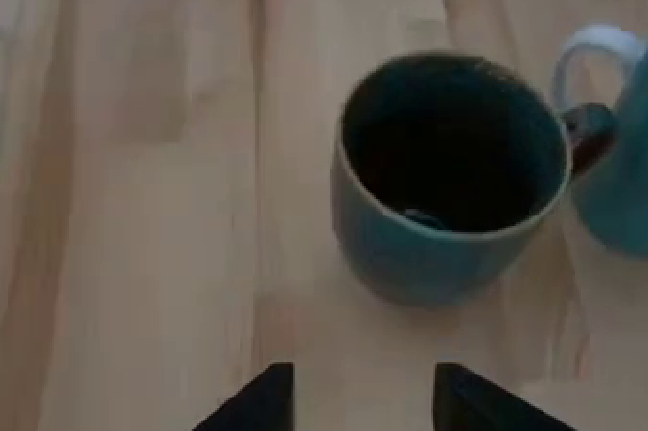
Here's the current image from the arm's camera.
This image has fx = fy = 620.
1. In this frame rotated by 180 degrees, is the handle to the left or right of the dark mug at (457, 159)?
Left.
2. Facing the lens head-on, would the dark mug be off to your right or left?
Left.
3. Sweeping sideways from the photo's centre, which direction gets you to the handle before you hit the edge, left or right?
Right.
